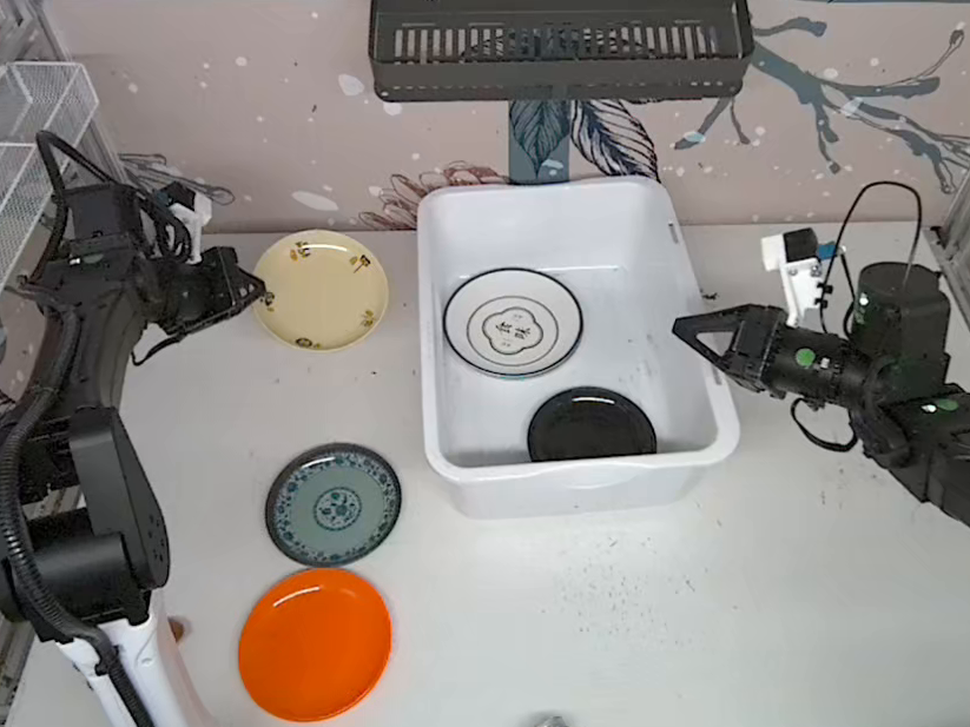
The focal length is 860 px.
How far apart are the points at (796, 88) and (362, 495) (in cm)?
74.1
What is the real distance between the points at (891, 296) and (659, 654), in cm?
44.2
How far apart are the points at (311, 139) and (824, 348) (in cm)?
72.3
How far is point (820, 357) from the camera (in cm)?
70.9
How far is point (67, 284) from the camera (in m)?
0.678
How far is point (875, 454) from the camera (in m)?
0.644
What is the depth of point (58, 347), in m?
0.604
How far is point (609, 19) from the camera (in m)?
0.969
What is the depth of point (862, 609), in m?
0.889
